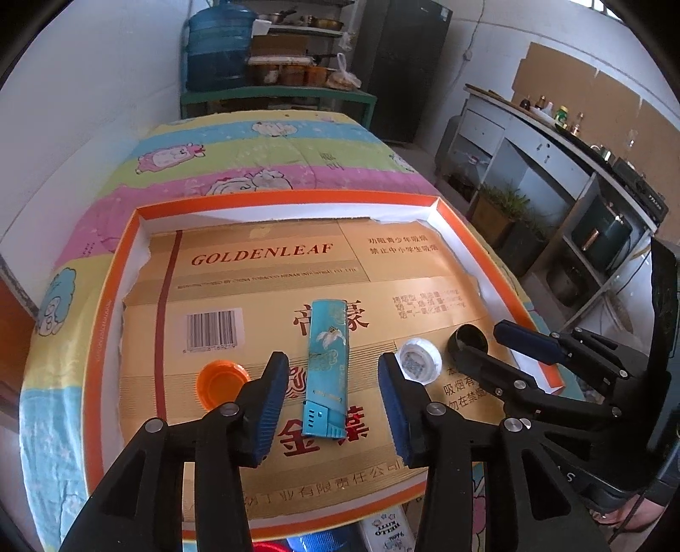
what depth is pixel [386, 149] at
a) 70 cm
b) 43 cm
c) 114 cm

b

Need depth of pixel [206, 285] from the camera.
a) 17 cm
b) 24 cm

a

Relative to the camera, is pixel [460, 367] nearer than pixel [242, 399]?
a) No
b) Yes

a

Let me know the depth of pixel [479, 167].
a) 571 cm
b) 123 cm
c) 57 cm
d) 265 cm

b

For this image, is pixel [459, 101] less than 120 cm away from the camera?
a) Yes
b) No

b

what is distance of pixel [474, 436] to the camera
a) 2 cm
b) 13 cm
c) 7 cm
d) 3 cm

c

